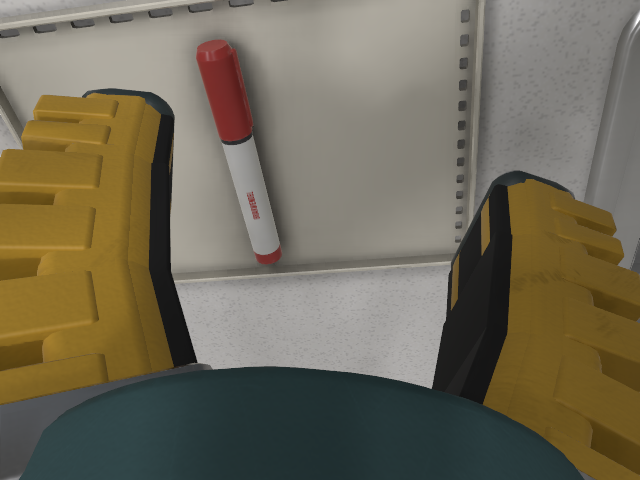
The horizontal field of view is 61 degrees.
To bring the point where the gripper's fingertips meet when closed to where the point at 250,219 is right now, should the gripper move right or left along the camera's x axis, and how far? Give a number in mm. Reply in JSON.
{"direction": "left", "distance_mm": 41}

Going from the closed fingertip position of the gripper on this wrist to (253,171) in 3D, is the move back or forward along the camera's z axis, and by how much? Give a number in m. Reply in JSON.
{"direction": "forward", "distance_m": 0.178}

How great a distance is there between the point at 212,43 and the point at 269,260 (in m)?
0.133

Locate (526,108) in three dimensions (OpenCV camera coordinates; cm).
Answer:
(10.8, -6.9, 28.6)

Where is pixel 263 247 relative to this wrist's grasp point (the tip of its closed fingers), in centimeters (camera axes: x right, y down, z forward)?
(-3.5, 1.0, 21.1)

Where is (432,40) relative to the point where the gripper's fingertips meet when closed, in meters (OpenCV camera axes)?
(0.053, -0.091, 0.143)

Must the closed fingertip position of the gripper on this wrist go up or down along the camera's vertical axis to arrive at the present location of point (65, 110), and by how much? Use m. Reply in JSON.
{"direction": "up", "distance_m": 0.018}

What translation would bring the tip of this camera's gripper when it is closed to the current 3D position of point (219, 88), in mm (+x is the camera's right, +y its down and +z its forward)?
(-49, -68, 144)

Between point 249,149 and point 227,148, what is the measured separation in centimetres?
1.1

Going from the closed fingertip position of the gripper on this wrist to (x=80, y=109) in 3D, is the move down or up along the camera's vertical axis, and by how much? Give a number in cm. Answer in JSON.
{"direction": "up", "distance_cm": 1.8}

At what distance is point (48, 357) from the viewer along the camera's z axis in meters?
0.062

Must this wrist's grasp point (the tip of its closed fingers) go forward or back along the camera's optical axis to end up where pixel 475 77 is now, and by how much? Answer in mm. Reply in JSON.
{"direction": "forward", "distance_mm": 147}

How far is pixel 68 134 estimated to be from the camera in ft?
0.304

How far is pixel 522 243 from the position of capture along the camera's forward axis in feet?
0.324

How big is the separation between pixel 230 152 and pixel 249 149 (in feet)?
0.033

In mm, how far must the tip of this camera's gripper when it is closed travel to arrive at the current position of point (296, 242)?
232

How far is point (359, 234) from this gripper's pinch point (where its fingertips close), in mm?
226

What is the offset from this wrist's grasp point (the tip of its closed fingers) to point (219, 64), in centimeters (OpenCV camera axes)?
(-4.8, -7.7, 13.7)

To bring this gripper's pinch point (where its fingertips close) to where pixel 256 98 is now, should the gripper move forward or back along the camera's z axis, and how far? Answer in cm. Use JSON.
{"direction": "forward", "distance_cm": 16.7}

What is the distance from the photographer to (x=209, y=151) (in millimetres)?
308
